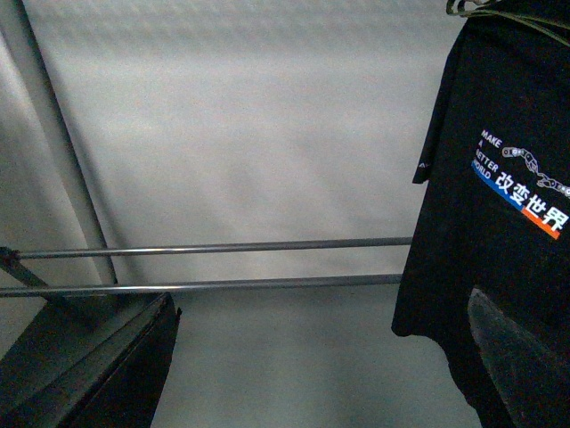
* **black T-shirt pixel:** x=498, y=233
